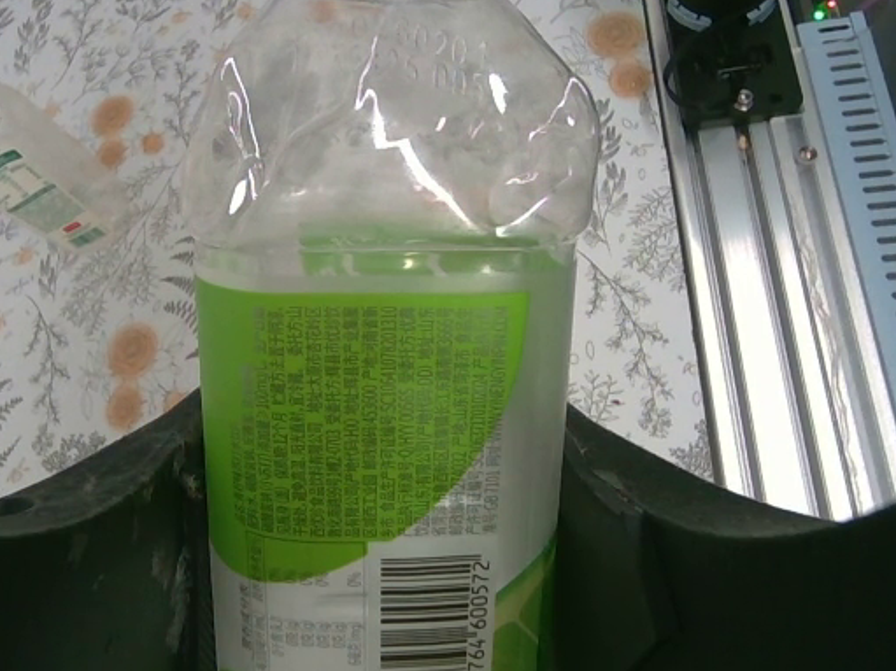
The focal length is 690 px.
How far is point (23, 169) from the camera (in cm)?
43.9
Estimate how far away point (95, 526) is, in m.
0.067
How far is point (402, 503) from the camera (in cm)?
8.2
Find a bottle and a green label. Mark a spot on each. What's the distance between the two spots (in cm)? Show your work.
Bottle: at (391, 165), depth ≈ 7.9 cm
Green label: at (353, 405), depth ≈ 8.0 cm
Offset across the image ≈ 2.8 cm
Depth offset = 8.0 − 7.9 = 0.1 cm
Total distance = √(offset across the image² + depth offset²) = √(2.8² + 0.1²) = 2.8 cm
